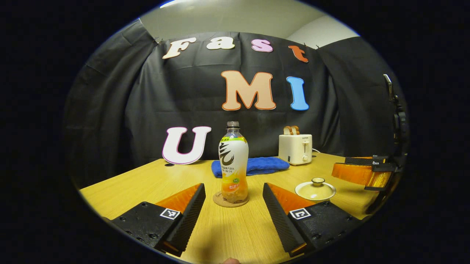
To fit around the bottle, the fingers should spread 0.05 metres.
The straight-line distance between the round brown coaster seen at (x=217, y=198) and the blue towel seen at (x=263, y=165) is 0.25 metres.
